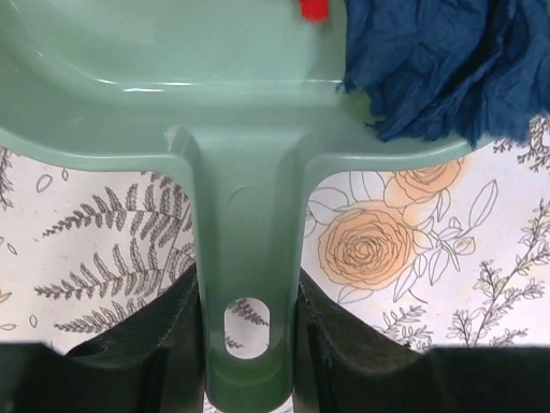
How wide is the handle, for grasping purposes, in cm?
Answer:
Somewhere near 2.7 cm.
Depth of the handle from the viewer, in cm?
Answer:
It's 10.2 cm away.
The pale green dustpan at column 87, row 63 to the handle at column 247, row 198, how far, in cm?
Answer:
Roughly 6.2 cm in a straight line.
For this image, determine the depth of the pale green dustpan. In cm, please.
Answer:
Somewhere near 11.8 cm.
